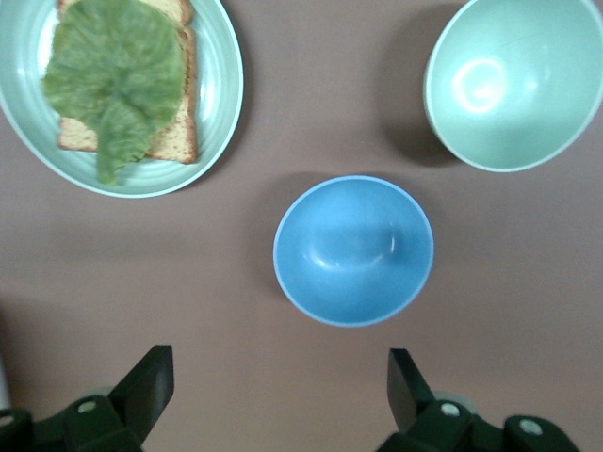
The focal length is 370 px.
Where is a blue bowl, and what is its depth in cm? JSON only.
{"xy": [352, 256], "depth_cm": 35.7}
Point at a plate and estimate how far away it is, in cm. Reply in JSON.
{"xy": [28, 23], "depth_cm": 29.1}
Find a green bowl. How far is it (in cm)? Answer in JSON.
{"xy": [513, 74], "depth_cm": 31.0}
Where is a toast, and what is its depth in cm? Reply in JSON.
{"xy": [172, 143], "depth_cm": 30.6}
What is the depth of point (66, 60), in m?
0.284
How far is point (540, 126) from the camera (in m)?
0.304
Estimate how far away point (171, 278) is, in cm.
37.0
